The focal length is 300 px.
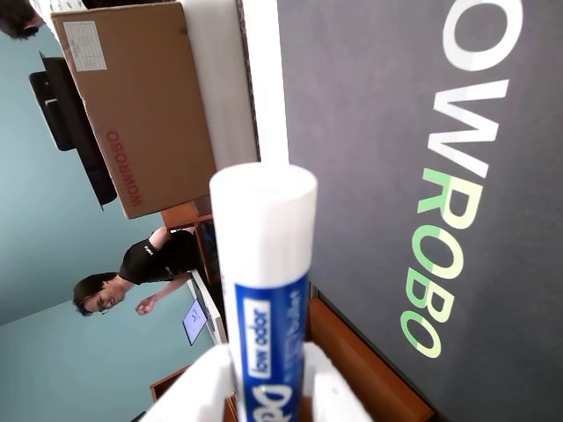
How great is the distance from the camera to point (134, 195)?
1.906 ft

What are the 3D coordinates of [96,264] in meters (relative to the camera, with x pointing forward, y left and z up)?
(2.225, 1.332, -0.356)

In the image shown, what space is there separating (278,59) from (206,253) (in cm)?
108.5

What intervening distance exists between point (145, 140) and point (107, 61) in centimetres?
13.0

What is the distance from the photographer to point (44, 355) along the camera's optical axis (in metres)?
1.808

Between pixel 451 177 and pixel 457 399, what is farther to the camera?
pixel 457 399

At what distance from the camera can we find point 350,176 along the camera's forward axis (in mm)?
255

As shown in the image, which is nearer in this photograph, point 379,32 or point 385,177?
point 379,32

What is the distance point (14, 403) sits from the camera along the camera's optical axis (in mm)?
1578

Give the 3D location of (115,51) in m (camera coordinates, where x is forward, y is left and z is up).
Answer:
(0.465, 0.250, 0.250)

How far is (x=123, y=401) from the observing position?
1512 mm

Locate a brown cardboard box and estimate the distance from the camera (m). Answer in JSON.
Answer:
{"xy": [133, 105], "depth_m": 0.511}

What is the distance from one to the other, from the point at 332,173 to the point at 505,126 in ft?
0.469

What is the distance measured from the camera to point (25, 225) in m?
1.957

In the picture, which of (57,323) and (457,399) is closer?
(457,399)

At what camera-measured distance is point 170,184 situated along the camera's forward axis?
1.989 ft

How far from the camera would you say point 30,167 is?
1858mm

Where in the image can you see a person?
[133, 273]

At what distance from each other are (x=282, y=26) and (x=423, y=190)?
0.626 ft
